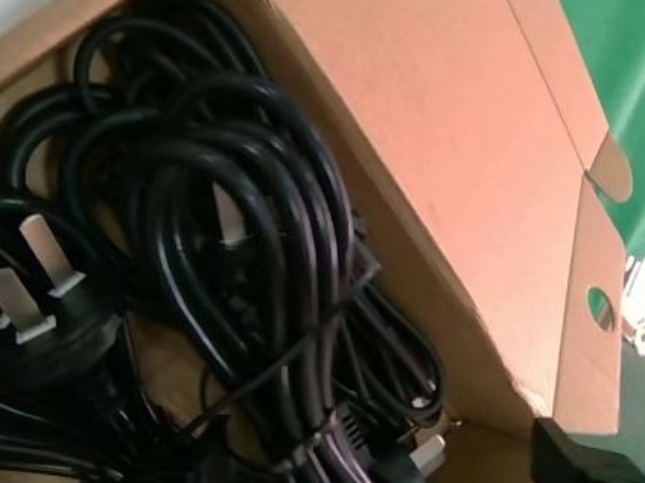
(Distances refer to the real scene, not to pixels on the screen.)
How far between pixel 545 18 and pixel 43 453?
0.317m

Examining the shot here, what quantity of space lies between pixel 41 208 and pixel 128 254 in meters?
0.030

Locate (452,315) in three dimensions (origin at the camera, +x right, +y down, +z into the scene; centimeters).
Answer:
(5.1, 2.9, 23.2)

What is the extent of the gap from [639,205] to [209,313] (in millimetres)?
384

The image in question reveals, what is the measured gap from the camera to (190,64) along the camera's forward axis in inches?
6.78

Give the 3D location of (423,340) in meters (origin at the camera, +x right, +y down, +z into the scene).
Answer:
(0.040, 0.039, 0.238)

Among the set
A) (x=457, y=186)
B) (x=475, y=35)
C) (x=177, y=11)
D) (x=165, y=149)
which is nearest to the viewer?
(x=165, y=149)

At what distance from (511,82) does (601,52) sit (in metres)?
0.128

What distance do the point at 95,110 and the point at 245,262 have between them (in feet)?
0.211

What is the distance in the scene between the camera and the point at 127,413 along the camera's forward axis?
179mm

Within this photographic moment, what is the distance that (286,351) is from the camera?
0.151 meters

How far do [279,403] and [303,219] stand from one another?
0.153 feet

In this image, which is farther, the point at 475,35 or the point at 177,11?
the point at 475,35

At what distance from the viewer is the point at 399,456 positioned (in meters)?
0.242

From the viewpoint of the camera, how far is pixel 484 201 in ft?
0.814

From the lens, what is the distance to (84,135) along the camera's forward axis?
165 millimetres

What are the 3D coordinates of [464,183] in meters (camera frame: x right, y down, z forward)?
(0.057, -0.024, 0.236)

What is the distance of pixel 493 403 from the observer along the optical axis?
267 millimetres

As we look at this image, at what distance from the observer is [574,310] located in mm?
308

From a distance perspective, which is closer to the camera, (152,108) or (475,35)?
(152,108)

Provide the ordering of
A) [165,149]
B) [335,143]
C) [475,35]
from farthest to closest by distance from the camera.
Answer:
[475,35] → [335,143] → [165,149]

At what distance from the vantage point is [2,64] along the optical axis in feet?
0.407

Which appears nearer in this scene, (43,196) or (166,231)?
(166,231)
